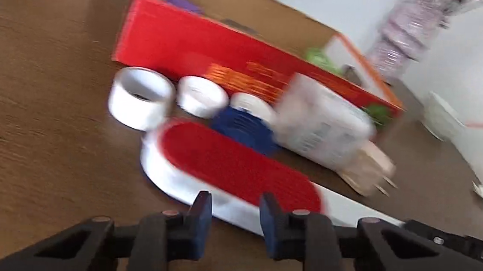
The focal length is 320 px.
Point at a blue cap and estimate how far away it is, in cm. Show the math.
Pixel: (243, 130)
Edges: (216, 115), (276, 143)
Apparent span = sqrt((276 - 216)^2 + (143 - 115)^2) = 66 px
Physical span: about 5.3 cm
Distance = focal length * physical span / apparent span = 320 * 5.3 / 66 = 25.7 cm
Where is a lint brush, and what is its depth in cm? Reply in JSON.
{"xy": [231, 172], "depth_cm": 19.6}
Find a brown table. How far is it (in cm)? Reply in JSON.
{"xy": [4, 100], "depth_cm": 17.8}
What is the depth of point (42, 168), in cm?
16.1
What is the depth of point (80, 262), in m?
0.067
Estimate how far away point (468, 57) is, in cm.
70.3
